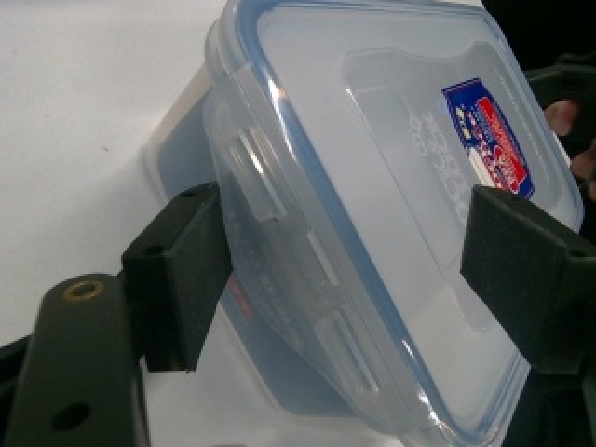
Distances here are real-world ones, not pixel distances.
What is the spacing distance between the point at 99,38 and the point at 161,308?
0.376 feet

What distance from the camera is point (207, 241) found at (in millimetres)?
82

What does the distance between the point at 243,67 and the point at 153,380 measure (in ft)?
0.287

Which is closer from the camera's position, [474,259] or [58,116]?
[474,259]

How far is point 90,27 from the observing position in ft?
0.456

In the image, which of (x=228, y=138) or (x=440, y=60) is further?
(x=440, y=60)

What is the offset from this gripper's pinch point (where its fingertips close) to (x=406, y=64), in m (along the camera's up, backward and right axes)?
(0.046, -0.018, 0.024)

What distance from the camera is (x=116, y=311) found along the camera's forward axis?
0.194 ft

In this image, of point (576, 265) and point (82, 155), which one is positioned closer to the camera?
point (576, 265)

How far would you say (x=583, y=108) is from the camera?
256 millimetres

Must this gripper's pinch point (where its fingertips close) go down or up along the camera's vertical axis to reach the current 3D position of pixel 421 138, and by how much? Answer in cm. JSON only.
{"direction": "up", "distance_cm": 2.1}

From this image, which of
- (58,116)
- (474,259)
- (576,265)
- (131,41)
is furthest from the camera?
(131,41)

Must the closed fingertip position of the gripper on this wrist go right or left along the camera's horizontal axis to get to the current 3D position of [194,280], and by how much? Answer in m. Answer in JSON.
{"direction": "left", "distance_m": 0.029}

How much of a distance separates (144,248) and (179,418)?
71 mm

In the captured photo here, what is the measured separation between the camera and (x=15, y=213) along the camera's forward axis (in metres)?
0.108

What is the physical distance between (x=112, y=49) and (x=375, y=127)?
97 millimetres

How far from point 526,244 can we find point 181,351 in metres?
0.070

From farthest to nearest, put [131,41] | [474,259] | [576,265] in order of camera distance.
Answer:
1. [131,41]
2. [474,259]
3. [576,265]

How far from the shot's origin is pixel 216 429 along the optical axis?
0.122 metres

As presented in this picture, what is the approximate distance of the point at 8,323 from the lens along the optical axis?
100 mm

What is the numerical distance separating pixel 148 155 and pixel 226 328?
0.063 metres

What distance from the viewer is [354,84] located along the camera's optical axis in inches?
4.17

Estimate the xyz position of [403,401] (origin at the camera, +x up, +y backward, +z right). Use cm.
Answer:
(-3.9, -8.7, 2.3)

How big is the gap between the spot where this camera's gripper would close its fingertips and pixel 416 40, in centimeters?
7.0

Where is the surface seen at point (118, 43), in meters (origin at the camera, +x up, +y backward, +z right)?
(0.063, -0.144, -0.062)

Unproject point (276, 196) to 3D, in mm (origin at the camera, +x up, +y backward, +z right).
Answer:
(6, -86, -4)

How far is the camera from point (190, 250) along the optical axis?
0.240 feet
